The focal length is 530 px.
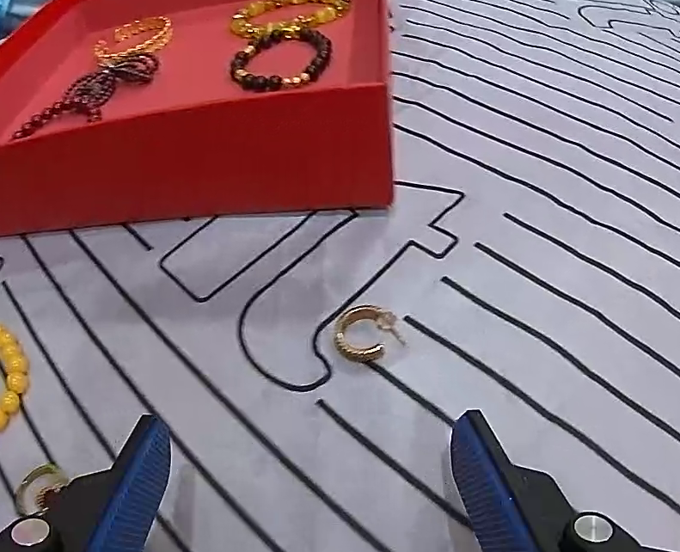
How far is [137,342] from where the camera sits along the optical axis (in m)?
0.168

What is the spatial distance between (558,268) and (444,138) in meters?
0.079

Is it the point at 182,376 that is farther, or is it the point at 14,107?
the point at 14,107

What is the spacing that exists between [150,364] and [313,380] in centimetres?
5.4

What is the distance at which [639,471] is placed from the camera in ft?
0.394

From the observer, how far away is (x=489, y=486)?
0.091 metres

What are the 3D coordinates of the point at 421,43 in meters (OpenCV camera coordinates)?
(0.046, -0.128, 0.272)

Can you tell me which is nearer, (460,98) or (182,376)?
(182,376)

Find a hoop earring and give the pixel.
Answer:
(363, 336)

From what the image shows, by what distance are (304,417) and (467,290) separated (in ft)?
0.211

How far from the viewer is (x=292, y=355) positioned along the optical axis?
0.158 meters

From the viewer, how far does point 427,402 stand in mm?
143

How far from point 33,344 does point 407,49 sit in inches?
9.11

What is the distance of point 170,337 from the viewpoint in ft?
0.550

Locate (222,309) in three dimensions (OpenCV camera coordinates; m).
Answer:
(-0.039, 0.011, 0.173)

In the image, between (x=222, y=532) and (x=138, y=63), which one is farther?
(x=138, y=63)

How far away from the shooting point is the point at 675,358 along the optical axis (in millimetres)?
138

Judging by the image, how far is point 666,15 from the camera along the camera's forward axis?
30.3 cm
